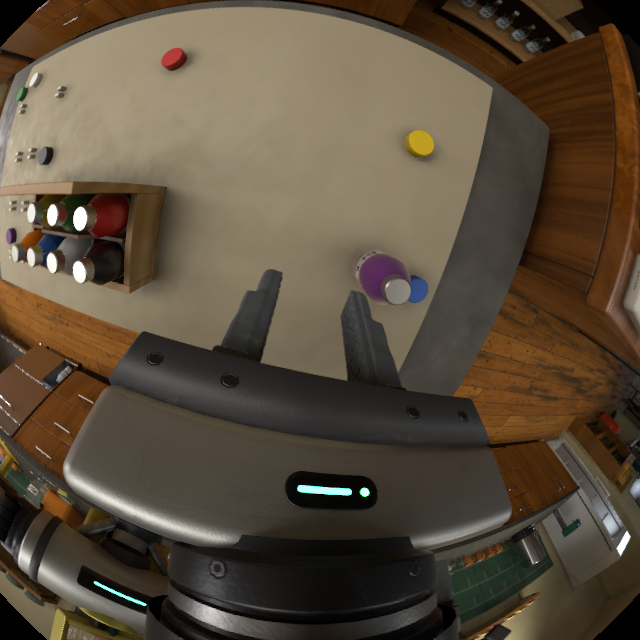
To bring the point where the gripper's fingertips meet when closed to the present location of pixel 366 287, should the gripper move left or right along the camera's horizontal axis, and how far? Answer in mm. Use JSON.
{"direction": "right", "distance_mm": 43}

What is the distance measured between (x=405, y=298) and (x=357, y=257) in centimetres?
8.5

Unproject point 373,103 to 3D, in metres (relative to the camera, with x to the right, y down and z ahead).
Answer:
(0.057, -0.229, 0.195)

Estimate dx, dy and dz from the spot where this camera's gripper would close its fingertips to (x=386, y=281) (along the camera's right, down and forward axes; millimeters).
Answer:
(55, -14, 34)

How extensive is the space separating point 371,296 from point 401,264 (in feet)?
0.123

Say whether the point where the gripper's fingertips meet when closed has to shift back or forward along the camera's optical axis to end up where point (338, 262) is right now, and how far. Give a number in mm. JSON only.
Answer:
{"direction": "forward", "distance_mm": 115}

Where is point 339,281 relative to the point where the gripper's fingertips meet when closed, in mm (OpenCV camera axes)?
(26, -27, 124)

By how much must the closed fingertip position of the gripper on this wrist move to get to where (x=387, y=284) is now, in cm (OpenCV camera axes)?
(5.4, -1.1, 3.1)

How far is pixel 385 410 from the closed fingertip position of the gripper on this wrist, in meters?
0.099

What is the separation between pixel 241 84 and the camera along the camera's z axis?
177mm

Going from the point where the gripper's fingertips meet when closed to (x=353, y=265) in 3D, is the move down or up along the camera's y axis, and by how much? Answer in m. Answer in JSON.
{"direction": "up", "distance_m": 0.041}

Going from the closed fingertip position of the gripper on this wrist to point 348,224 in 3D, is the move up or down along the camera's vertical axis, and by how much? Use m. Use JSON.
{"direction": "up", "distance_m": 0.084}

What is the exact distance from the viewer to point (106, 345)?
1.228 meters

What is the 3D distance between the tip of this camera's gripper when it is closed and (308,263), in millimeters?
123

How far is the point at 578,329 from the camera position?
1.382m

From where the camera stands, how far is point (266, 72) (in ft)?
0.568

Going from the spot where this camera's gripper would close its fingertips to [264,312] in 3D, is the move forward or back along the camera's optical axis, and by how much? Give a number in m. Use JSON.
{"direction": "back", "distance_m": 0.046}

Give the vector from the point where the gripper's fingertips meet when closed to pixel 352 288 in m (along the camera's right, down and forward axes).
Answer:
(0.040, -0.020, 0.127)

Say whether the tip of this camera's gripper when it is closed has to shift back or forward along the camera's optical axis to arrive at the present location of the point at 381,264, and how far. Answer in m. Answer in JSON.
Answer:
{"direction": "forward", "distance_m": 0.047}

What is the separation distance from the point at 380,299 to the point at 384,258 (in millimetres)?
34
